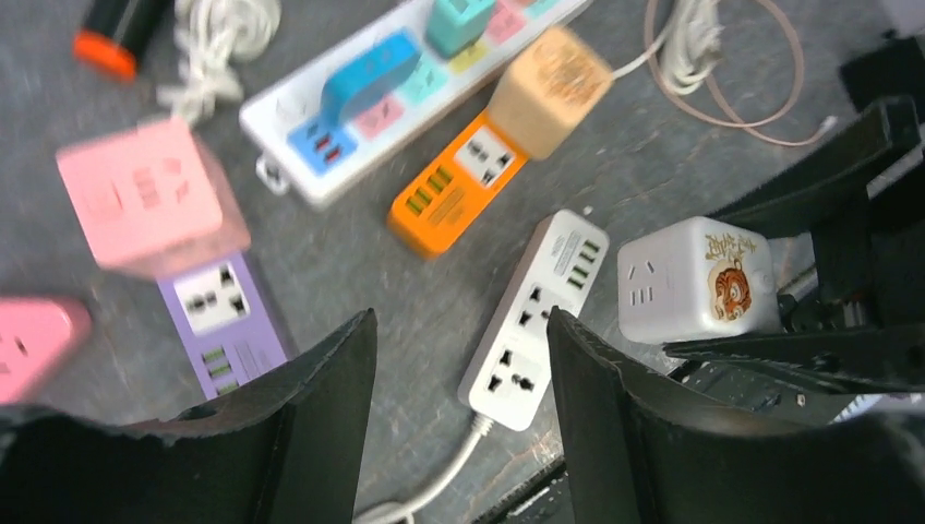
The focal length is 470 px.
which farther the pink cube @ 145,182 or the purple socket block @ 236,352: the purple socket block
front-most of the white socket block @ 698,289, the tan cube @ 556,79: the white socket block
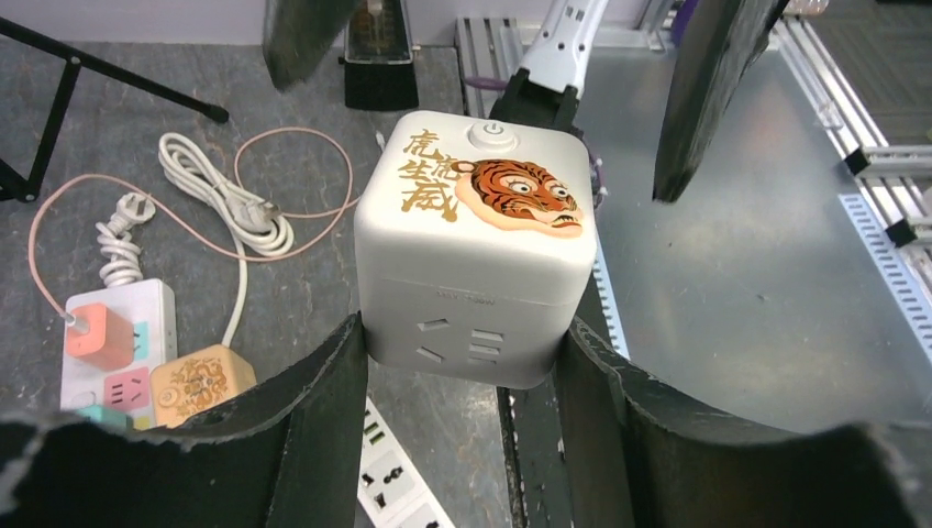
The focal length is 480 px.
which farther the tan cube or the white socket block @ 477,235: the tan cube
